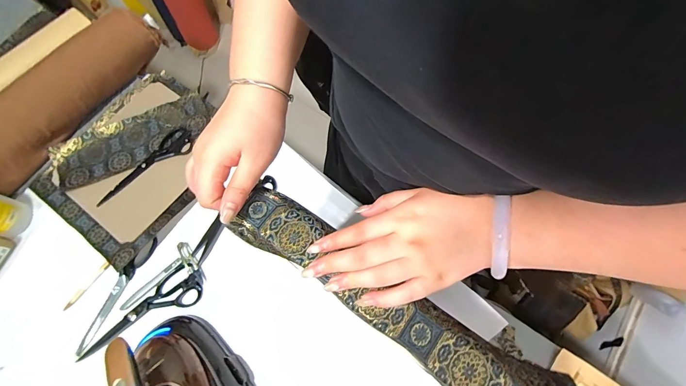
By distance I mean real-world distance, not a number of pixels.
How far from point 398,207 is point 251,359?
1.565 ft

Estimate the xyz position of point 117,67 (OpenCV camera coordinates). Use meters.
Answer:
(-0.543, -0.304, 0.796)

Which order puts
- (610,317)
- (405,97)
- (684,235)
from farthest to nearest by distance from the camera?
(610,317) > (684,235) > (405,97)

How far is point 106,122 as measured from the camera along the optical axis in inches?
30.58

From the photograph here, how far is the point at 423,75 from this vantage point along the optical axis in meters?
0.159

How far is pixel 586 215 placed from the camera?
0.249 m

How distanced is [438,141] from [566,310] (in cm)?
107.8

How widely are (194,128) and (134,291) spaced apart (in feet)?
1.223

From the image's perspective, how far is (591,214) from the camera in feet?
0.811

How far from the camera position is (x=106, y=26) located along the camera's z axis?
2.538ft

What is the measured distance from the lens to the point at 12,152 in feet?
2.250

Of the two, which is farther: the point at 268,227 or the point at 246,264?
the point at 246,264

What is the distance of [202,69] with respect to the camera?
1730 millimetres

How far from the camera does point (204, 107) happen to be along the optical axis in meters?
0.801

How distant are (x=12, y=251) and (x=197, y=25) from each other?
1.542 metres

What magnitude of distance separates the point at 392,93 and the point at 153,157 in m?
0.725

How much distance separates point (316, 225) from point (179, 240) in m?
0.474

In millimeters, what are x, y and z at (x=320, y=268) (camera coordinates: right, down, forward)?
(-20, 68, 297)

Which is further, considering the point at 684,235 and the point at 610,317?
the point at 610,317

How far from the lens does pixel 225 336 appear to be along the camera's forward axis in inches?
24.36

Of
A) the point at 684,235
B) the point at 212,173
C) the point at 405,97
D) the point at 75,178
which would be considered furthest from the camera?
the point at 75,178

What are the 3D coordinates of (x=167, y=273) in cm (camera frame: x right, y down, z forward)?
(-34.9, 16.0, 65.6)

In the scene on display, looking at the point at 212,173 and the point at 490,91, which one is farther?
the point at 212,173
